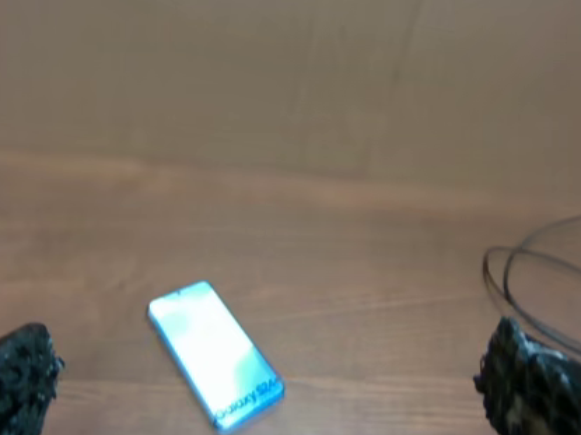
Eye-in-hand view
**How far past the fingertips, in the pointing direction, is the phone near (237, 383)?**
23.1 centimetres.

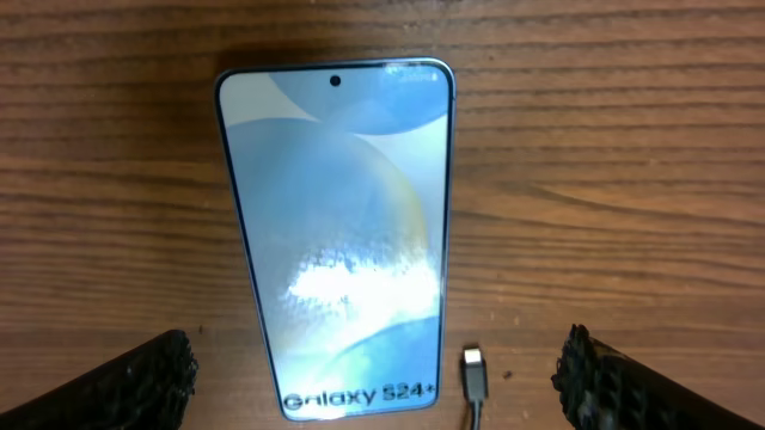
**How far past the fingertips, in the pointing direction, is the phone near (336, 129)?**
5.1 centimetres.

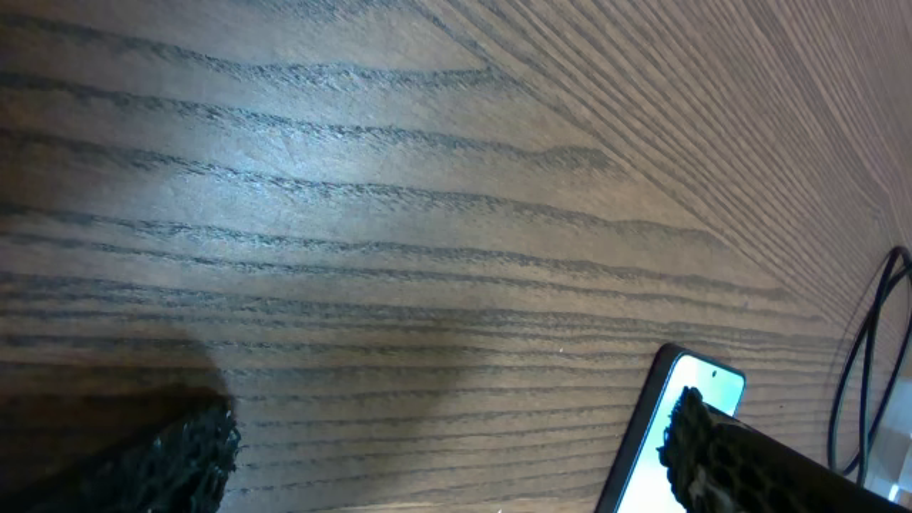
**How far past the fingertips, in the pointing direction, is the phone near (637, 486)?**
5.9 centimetres.

